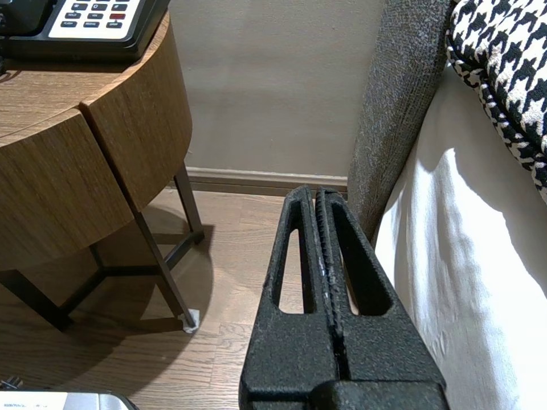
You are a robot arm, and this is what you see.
Query: From this vantage point, how far off is the white bed sheet located at (454, 255)?
[A] 1091 millimeters
[B] 345 millimeters
[C] 613 millimeters
[D] 1942 millimeters
Result: B
Query: How much distance separates the camera from pixel (388, 102)?
[A] 814 millimeters
[B] 1434 millimeters
[C] 263 millimeters
[D] 463 millimeters
Result: D
Query: Could you estimate how far pixel (439, 337) is from the camera?
[A] 607 millimeters
[B] 206 millimeters
[C] 354 millimeters
[D] 1040 millimeters
Result: C
Query: In this picture, how far from the camera is pixel (111, 39)?
[A] 663 millimeters
[B] 349 millimeters
Result: B
Query: Depth estimate for pixel (105, 179), please.
[A] 386 millimeters
[B] 801 millimeters
Result: A
Query: How far into the scene is pixel (30, 103), counting from the camera?
[A] 886 millimeters
[B] 200 millimeters
[C] 328 millimeters
[D] 540 millimeters
Result: C
